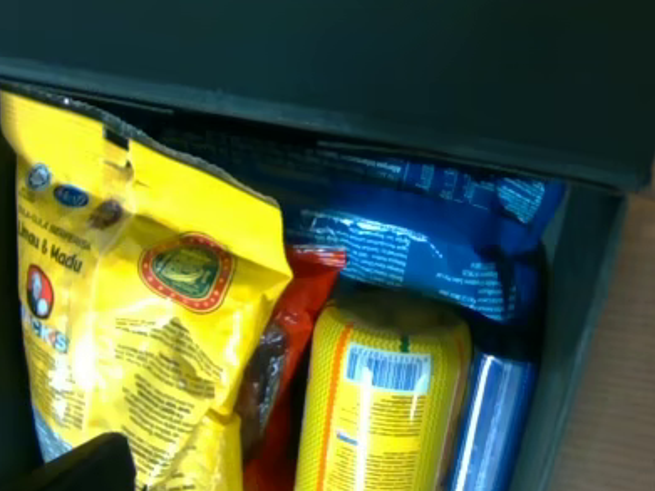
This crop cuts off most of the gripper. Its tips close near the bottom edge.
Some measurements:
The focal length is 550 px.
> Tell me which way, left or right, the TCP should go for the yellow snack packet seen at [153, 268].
left
